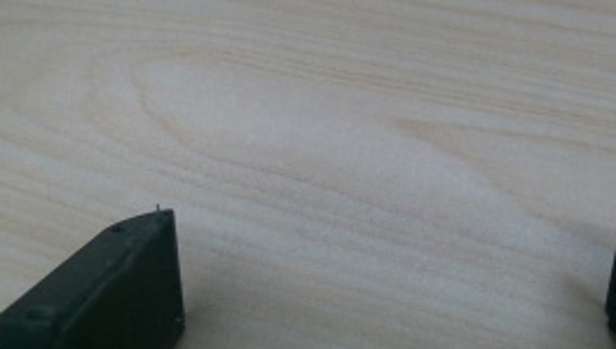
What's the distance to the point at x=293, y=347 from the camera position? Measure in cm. 9.8 cm.
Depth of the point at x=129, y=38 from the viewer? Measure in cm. About 14.5 cm.
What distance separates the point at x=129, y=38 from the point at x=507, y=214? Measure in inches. It's about 4.3 in.
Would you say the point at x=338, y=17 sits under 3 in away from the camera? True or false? False
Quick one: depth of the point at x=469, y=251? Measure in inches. That's 4.1 in.
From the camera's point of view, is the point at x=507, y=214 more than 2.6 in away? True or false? True
